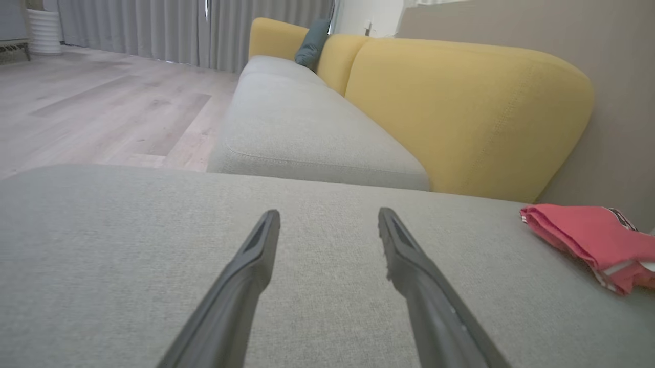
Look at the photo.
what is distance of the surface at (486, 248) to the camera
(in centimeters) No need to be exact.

32 cm

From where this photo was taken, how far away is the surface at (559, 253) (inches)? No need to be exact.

14 in

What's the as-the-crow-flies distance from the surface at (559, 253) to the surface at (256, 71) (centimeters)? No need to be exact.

157 cm

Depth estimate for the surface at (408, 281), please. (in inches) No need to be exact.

3 in

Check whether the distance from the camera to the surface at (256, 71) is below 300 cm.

yes

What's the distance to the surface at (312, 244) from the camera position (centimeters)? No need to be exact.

26 cm

